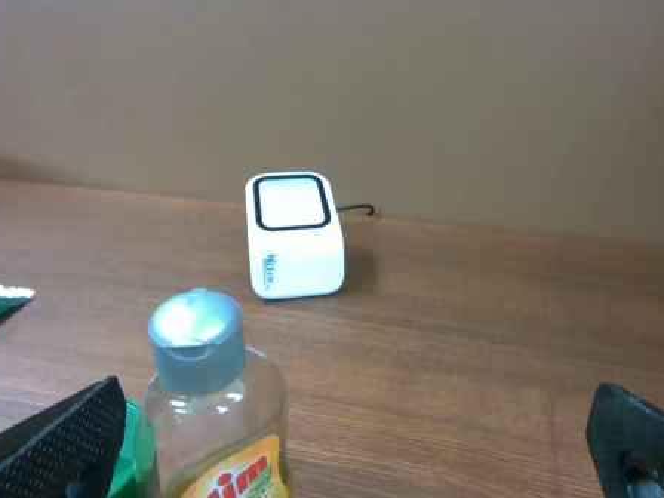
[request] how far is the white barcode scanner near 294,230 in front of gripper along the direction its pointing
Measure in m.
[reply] 0.350 m
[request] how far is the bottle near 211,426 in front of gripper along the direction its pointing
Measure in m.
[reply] 0.053 m
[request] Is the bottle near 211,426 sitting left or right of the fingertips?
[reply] left
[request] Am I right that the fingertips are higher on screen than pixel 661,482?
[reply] yes
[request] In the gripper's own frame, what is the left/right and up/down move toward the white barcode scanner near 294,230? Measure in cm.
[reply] 6.3 cm to the left, 12.2 cm down
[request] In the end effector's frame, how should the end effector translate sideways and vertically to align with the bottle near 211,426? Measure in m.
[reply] 0.052 m to the left, 0.063 m down
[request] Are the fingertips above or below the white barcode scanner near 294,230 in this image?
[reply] below
